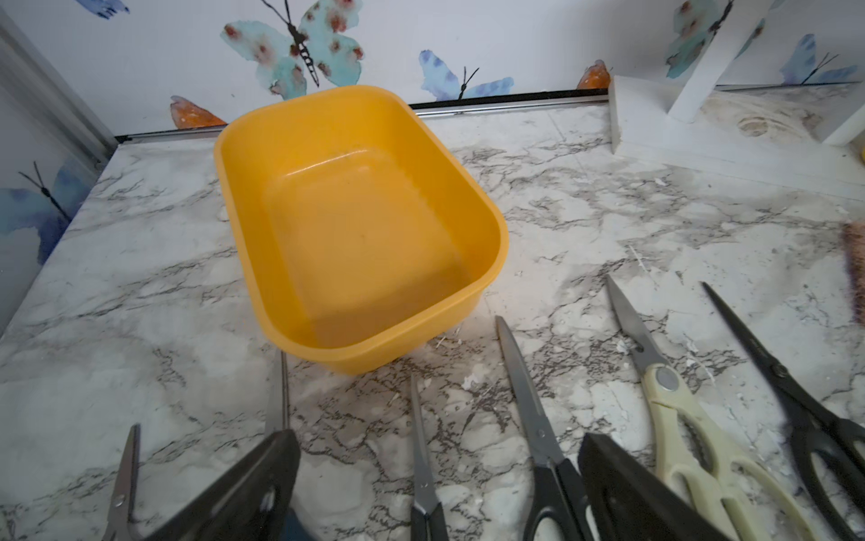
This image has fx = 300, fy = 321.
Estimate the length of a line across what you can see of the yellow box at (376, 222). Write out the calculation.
Physical size ≈ 16.5 cm
Edges: (240, 260), (484, 193)
Size in the image = √((484 − 240)² + (260 − 193)²) = 253 px
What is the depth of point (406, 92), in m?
0.41
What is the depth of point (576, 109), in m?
0.40
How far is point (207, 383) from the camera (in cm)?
21.1
